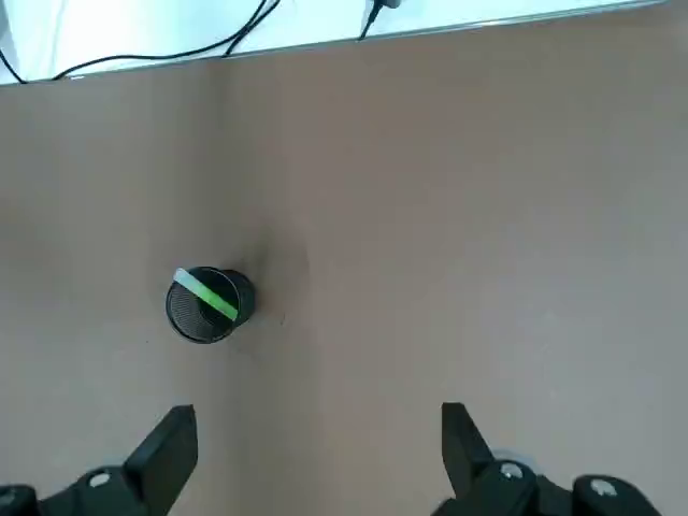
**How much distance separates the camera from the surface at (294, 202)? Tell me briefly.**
Looks like 583 mm.

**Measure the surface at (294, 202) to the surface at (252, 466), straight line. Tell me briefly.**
Best guess: 371 mm.

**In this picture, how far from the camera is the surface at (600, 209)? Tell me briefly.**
576 mm, roughly.

